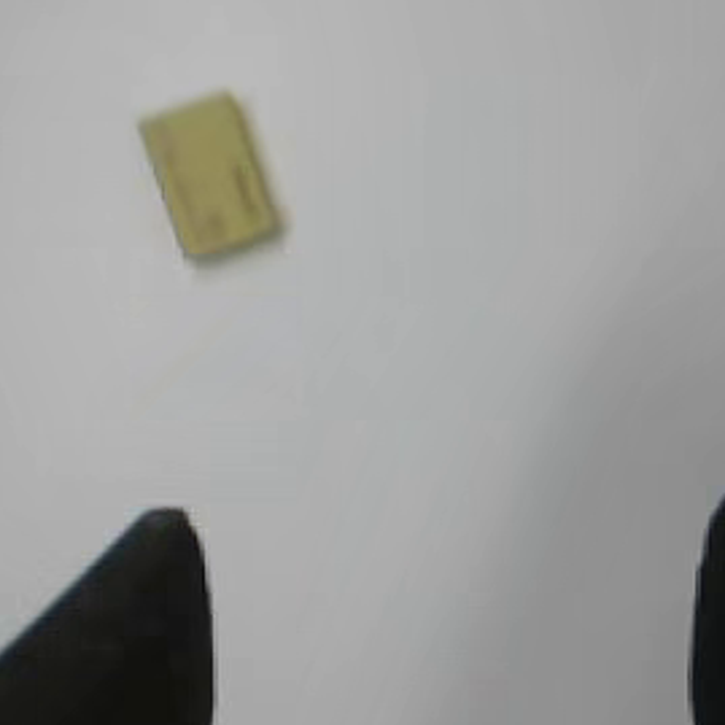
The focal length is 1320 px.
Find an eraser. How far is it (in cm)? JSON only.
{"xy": [214, 176], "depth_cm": 27.9}
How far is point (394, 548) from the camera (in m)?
0.295
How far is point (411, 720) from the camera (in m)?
0.297
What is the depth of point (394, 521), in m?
0.295
